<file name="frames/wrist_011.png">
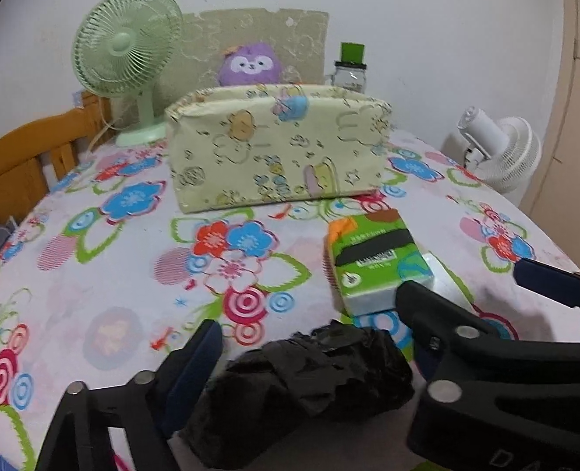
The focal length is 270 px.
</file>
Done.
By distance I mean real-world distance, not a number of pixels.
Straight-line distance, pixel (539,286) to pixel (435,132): 812 millimeters.
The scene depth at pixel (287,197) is 250 millimeters.
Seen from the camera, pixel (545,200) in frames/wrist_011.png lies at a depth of 813 millimeters.
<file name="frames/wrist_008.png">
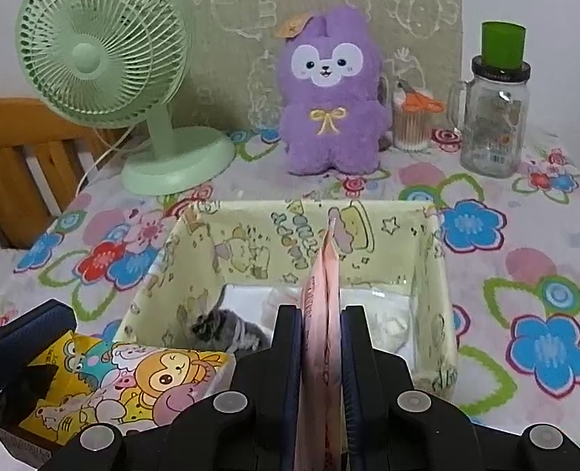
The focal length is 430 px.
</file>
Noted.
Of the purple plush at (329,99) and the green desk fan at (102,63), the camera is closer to the green desk fan.
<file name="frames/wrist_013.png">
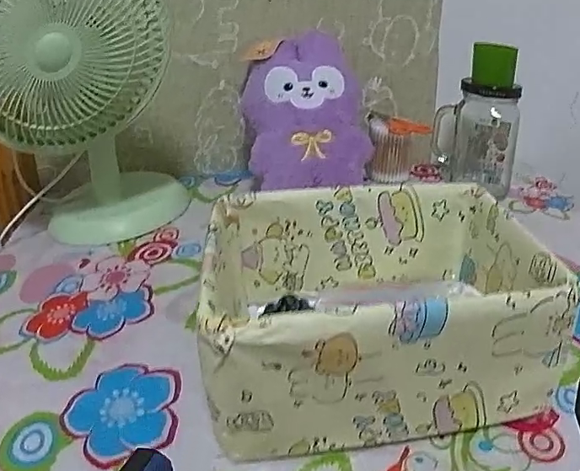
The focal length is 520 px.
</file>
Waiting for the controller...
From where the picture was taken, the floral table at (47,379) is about 346 millimeters away.
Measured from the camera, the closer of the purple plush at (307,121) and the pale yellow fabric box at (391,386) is the pale yellow fabric box.
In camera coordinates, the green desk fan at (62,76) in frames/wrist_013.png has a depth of 420 millimeters.
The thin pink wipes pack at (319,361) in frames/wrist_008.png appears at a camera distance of 114 millimeters.
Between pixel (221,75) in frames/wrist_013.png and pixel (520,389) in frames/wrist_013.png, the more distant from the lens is pixel (221,75) in frames/wrist_013.png.
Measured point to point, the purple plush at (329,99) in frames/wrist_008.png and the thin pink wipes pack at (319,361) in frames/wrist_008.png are 433 millimeters apart.
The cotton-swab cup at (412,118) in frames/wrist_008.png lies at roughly 528 millimeters from the camera.
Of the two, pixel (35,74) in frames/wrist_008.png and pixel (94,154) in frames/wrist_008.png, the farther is pixel (94,154) in frames/wrist_008.png.
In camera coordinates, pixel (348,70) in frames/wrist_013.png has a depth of 612 millimeters.
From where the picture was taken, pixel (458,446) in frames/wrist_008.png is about 65 millimeters away.
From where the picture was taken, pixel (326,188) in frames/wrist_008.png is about 517 millimeters away.
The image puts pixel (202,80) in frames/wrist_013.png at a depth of 661 millimeters.
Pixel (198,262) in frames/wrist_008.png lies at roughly 345 millimeters from the camera.
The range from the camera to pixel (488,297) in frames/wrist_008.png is 350 millimeters.
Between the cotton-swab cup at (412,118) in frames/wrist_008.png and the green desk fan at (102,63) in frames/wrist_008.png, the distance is 387 millimeters.
